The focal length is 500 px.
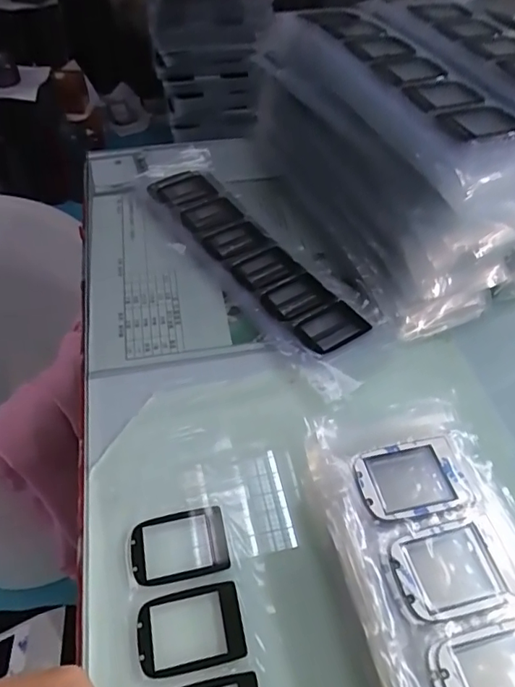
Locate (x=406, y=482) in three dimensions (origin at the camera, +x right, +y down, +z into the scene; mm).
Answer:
(71, 67, 243)

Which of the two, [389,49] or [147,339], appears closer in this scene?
[147,339]

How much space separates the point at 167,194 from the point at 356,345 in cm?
24.5

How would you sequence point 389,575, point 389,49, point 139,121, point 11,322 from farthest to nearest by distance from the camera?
point 139,121 → point 11,322 → point 389,49 → point 389,575

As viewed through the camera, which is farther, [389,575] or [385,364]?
[385,364]

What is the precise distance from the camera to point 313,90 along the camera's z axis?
445 mm

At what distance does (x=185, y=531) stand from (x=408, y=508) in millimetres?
123

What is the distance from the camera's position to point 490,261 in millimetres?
348

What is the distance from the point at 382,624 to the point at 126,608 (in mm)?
128

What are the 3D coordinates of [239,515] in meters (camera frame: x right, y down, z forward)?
(-0.010, 0.098, 0.287)

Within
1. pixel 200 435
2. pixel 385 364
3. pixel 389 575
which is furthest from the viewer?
pixel 385 364

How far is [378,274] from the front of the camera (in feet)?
1.265

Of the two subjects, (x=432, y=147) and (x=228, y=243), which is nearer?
(x=432, y=147)

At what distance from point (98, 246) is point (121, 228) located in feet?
0.096

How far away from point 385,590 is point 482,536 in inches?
2.07

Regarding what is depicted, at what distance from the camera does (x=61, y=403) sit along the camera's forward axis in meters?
0.549

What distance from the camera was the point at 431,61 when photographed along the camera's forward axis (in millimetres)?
406

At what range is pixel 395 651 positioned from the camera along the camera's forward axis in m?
0.202

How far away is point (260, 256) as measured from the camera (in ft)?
1.400

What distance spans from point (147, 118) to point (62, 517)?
7.305 ft

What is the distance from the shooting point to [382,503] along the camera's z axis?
23.6 centimetres

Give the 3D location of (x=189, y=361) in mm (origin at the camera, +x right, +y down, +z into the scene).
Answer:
(-49, 13, 366)

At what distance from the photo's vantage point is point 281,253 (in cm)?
43.0
